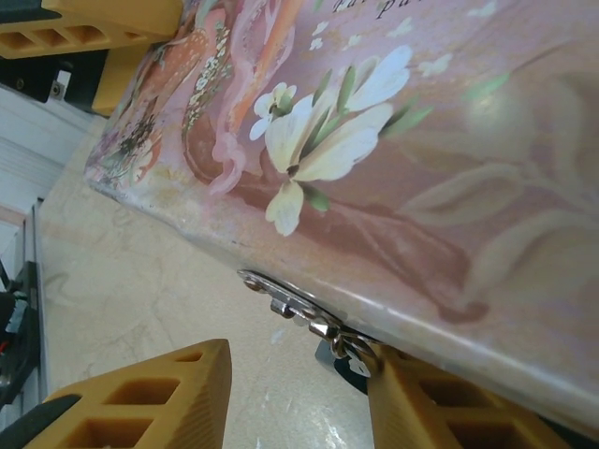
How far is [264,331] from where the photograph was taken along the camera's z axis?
0.543 ft

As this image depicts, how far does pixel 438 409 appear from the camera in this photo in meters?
0.061

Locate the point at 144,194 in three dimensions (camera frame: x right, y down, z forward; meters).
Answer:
(-0.038, -0.007, 0.091)

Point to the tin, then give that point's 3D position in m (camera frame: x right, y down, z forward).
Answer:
[449,168], at (0.018, -0.006, 0.044)

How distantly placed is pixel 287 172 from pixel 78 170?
0.565 m

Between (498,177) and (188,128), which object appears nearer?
(498,177)

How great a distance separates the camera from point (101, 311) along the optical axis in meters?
0.287

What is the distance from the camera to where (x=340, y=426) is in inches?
4.92

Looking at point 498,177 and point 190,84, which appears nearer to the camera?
point 498,177

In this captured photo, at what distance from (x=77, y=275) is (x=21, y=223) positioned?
0.408 m

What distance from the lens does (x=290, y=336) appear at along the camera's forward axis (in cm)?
15.5

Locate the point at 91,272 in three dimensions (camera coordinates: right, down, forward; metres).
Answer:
(-0.189, 0.046, 0.337)

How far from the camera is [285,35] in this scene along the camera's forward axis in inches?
3.09

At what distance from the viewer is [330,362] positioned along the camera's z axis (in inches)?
5.39

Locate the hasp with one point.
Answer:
(285,295)

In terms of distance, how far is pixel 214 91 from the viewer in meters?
0.090

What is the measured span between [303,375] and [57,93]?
0.605ft

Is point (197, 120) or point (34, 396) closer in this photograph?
point (197, 120)

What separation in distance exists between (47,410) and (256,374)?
0.349ft
